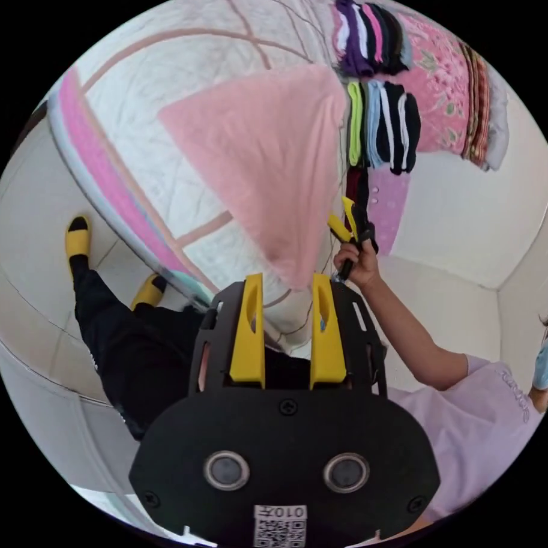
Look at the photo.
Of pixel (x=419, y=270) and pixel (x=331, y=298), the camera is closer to pixel (x=331, y=298).
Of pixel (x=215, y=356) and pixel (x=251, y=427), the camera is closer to pixel (x=251, y=427).
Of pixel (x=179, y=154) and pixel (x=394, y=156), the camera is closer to pixel (x=179, y=154).
